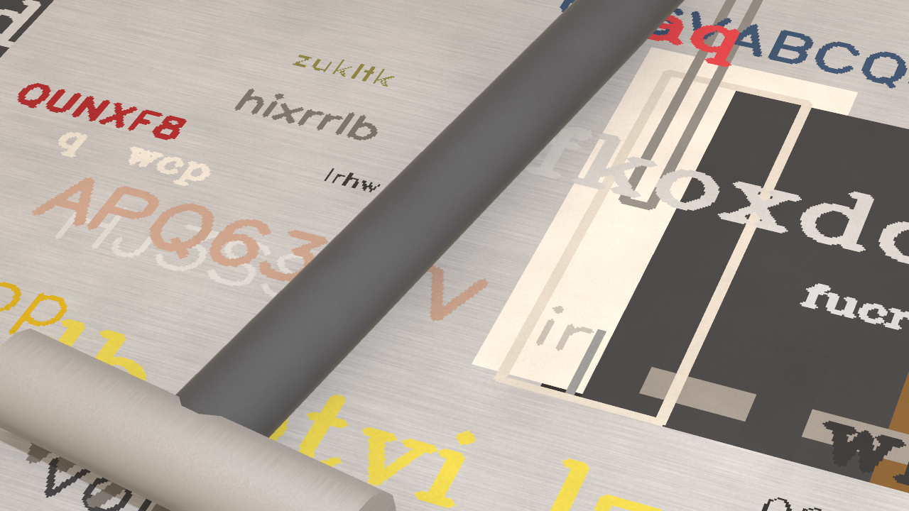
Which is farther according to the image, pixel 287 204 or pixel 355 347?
pixel 287 204

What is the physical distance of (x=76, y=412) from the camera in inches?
21.71

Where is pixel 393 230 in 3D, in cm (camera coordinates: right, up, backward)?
(-1.7, 0.7, -60.1)

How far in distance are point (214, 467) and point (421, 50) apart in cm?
21.1

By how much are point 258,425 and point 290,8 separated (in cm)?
20.8

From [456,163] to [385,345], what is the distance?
2.27 inches

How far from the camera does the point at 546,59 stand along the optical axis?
0.66 meters

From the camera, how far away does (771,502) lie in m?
0.56

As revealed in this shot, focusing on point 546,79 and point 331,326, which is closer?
point 331,326

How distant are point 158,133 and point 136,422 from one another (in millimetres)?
151

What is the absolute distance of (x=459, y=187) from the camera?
618 millimetres

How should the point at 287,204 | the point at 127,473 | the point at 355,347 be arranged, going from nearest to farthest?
1. the point at 127,473
2. the point at 355,347
3. the point at 287,204

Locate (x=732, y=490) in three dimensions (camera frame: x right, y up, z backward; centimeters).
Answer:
(7.0, -6.0, -56.0)

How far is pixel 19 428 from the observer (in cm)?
56.2

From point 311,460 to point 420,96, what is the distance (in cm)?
18.2

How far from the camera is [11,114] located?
2.238 ft

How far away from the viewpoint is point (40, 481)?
0.57 metres

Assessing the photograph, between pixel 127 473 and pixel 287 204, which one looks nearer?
pixel 127 473

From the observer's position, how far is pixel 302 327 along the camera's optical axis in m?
0.57

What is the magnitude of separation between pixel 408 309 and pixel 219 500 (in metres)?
0.10

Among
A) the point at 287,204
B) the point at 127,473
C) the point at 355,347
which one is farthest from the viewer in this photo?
the point at 287,204

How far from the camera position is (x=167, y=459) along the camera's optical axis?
21.25 inches

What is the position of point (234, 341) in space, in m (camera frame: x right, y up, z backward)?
(-0.057, -0.022, -0.570)
